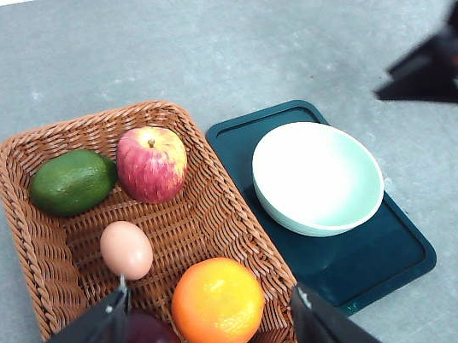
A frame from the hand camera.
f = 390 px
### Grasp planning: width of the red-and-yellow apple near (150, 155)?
6.6 cm.

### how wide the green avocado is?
5.7 cm.

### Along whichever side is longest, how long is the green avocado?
8.4 cm.

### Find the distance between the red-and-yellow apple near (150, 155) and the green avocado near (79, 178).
7.1 cm.

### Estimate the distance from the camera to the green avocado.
36.4 cm.

